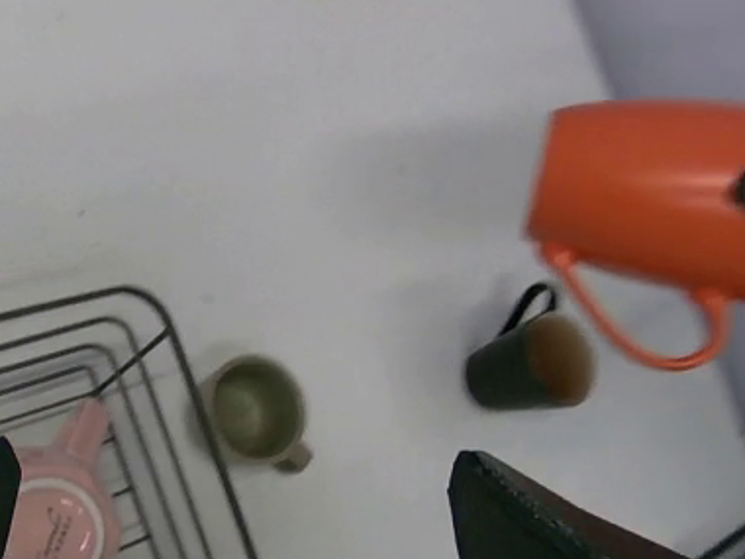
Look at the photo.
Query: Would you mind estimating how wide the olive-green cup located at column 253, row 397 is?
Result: About 62 mm
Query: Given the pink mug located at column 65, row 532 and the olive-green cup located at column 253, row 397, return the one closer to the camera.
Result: The pink mug
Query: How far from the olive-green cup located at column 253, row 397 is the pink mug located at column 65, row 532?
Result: About 204 mm
